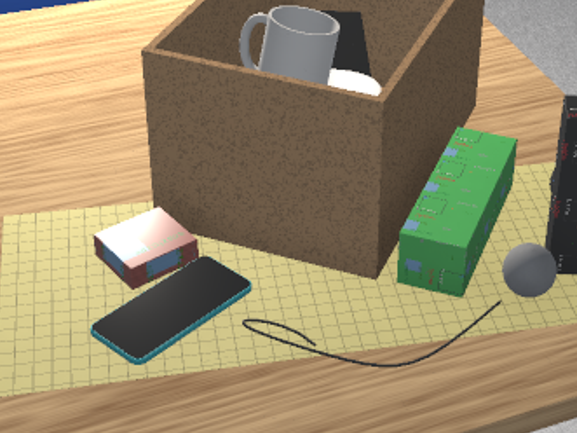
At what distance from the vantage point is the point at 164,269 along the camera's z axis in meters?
1.358

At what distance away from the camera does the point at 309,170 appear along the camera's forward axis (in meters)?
1.304

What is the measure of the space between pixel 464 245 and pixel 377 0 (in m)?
0.431

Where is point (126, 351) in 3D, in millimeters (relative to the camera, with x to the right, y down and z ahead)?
(-154, 129, 1259)

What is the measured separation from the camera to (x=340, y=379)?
4.049ft

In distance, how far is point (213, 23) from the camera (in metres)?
1.429

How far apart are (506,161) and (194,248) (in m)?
0.357

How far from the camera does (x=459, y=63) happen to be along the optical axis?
1489 mm

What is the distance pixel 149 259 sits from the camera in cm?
134.0

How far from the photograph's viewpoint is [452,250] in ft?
4.247

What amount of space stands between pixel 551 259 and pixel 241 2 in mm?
477

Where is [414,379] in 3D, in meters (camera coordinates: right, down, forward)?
(0.121, 0.157, 1.232)

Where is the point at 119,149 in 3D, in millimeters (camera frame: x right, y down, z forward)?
(-202, -81, 1557)

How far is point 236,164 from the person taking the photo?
1.339 m

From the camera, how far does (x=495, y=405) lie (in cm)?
120.1

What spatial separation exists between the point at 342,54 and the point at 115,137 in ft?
0.963
